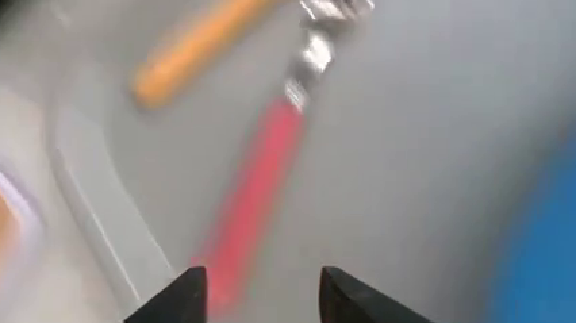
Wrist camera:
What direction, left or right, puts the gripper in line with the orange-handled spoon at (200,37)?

left

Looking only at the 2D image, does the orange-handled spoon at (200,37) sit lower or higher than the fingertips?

higher

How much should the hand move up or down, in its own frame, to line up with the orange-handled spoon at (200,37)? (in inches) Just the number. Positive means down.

-2.5

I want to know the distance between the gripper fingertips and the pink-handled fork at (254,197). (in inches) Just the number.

3.7

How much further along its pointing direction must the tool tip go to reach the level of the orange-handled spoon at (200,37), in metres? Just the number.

0.143

